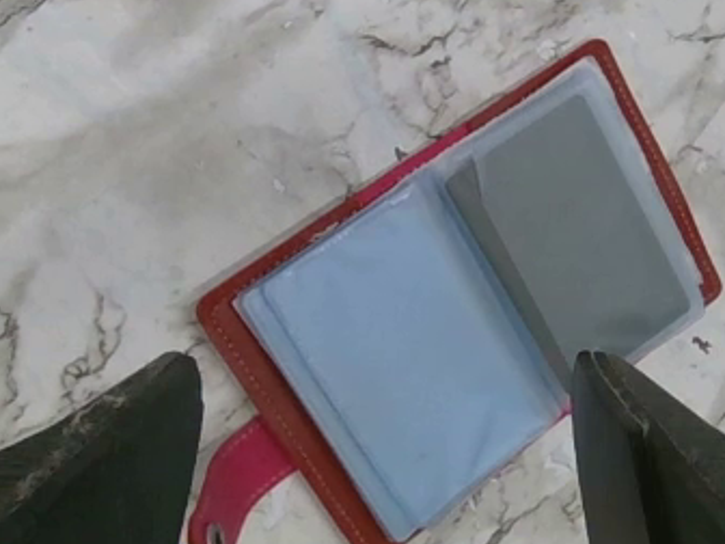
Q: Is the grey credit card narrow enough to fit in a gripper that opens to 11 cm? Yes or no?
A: Yes.
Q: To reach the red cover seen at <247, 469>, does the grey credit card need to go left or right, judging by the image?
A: Left.
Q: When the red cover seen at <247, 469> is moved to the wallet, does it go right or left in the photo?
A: Right.
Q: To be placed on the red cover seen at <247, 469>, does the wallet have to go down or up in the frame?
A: Down.
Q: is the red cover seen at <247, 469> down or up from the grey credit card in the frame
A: Down.
